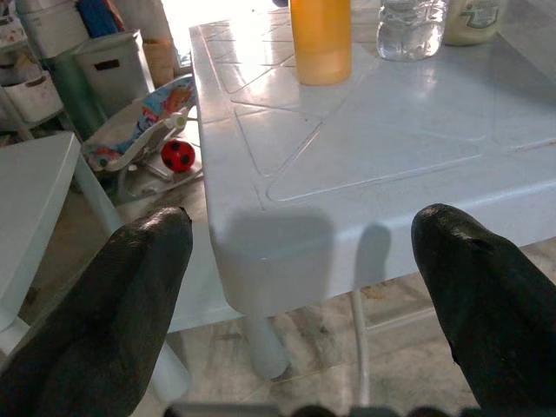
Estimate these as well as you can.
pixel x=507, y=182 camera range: 17 centimeters
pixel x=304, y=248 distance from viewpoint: 15 centimeters
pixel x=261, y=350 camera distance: 79 centimeters
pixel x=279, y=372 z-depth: 82 centimeters
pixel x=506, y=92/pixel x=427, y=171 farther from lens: Pixel x=506, y=92
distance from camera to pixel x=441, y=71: 31 centimeters
